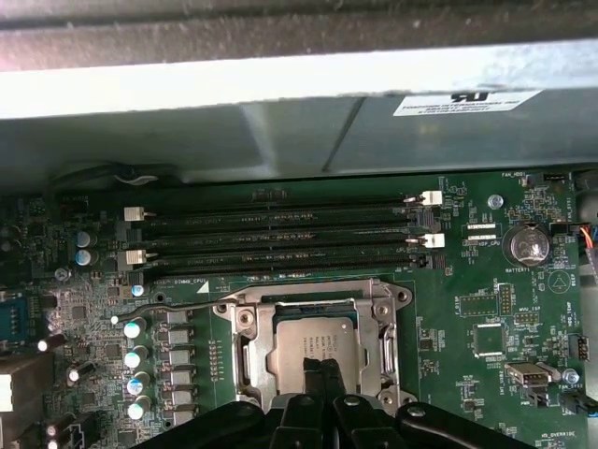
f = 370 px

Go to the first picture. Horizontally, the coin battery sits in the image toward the right.
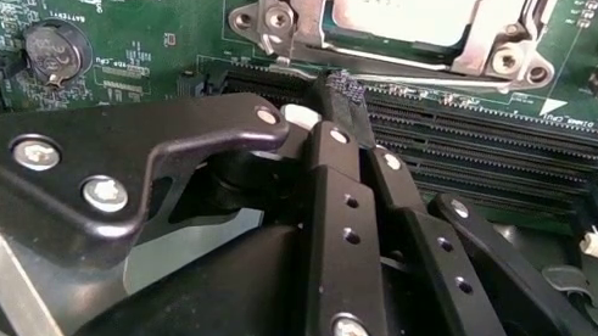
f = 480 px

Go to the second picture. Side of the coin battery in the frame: left.
